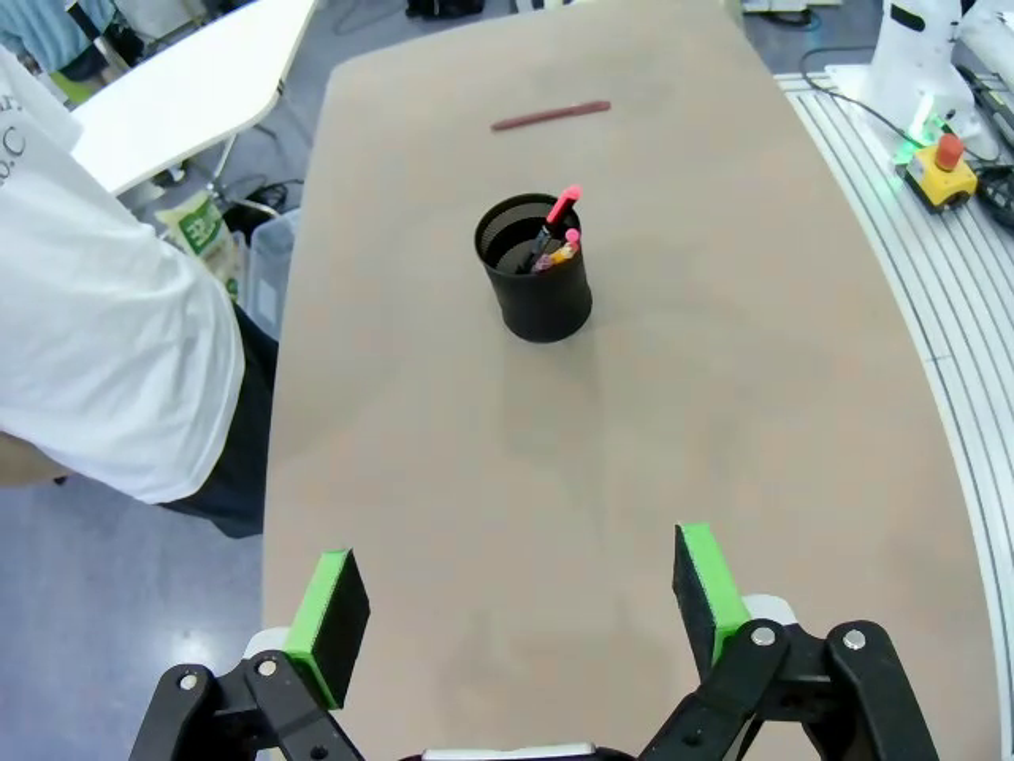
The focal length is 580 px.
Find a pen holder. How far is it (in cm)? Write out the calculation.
Position in the image: (544, 305)
Edge pixels: (510, 198), (564, 337)
Span in pixels = sqrt((564 - 510)^2 + (337 - 198)^2) = 149 px
Real span ≈ 12.5 cm
Depth = focal length * real span / span in pixels = 580 * 12.5 / 149 = 48.7 cm
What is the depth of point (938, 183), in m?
0.570
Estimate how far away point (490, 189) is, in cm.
58.7
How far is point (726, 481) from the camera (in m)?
0.417
